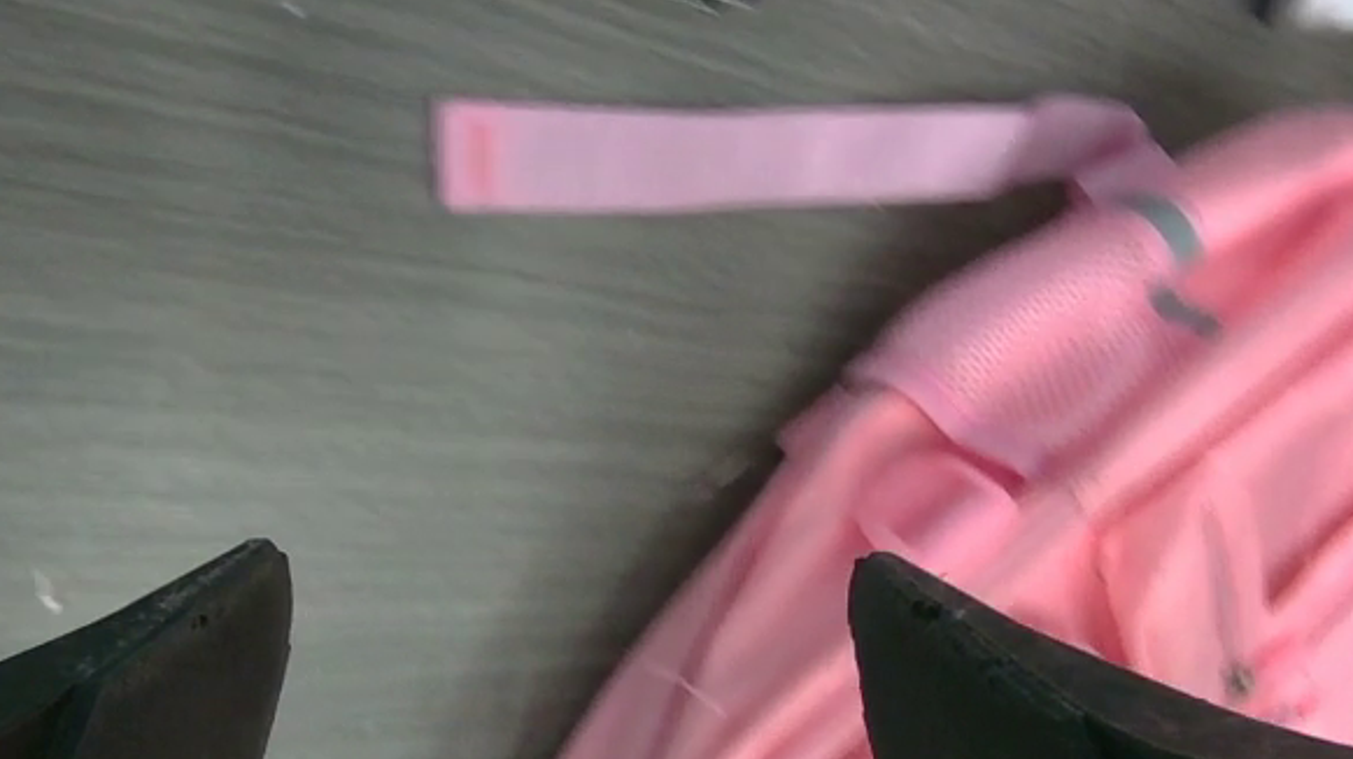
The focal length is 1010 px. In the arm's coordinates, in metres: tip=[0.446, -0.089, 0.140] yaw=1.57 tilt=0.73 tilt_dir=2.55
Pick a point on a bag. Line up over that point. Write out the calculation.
Bag: pixel (1163, 431)
Where the gripper would land: (356, 394)
Gap right in the image ≈ 0.204 m
Gap up in the image ≈ -0.015 m
Image right, in the arm's axes = (cos(yaw), sin(yaw)) = (cos(1.57), sin(1.57)) = (0.001, 1.000)
Image up, in the arm's axes = (-sin(yaw), cos(yaw)) = (-1.000, 0.001)
Move = gap right × image right + gap up × image up = 0.204 × (0.001, 1.000) + (-0.015) × (-1.000, 0.001) = (0.015, 0.204) m
Target = tip + move = (0.446, -0.089) + (0.015, 0.204) = (0.461, 0.115) m
Length of the move = √(0.015² + 0.204²) = 0.205 m
Already lined up (within 0.02 m)? 0.205 ≥ 0.02, so no
